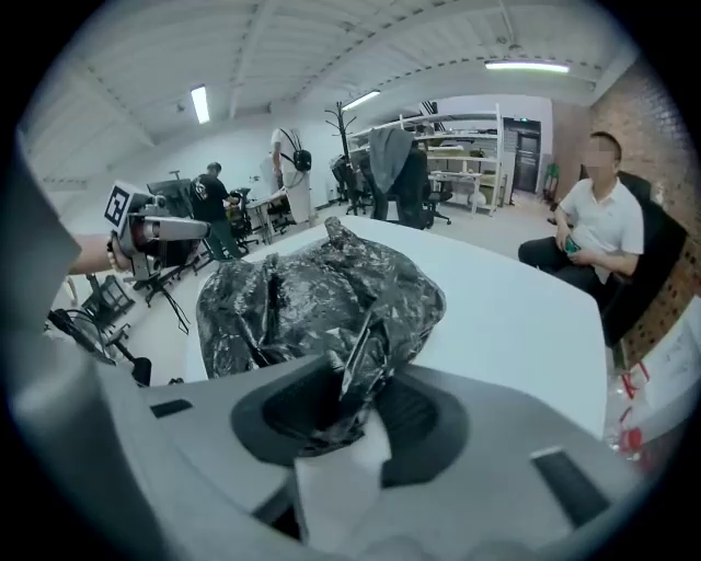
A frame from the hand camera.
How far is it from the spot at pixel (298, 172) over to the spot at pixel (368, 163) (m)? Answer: 1.355
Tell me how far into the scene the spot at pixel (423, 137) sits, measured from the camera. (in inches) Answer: 99.0
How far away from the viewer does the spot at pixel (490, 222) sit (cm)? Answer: 206.9
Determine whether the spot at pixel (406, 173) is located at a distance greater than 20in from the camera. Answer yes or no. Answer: Yes
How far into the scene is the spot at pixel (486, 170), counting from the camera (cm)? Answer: 219.1
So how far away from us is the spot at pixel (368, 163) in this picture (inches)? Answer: 40.7
